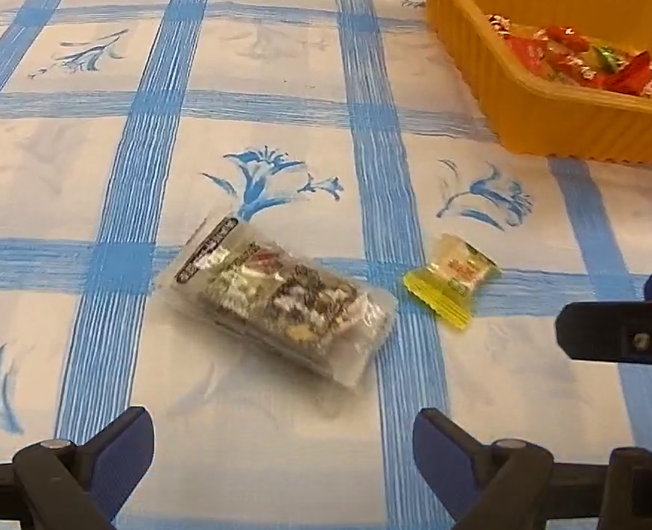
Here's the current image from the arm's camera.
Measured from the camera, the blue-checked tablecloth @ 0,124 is 272 millimetres away.
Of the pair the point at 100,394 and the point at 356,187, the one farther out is the point at 356,187.
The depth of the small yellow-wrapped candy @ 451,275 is 237 millimetres.
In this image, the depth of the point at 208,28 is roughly 348 millimetres.
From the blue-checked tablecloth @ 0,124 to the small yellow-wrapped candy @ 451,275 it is 258 millimetres.
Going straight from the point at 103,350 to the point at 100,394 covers 19 millimetres.
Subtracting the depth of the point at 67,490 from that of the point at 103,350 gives 130 millimetres.
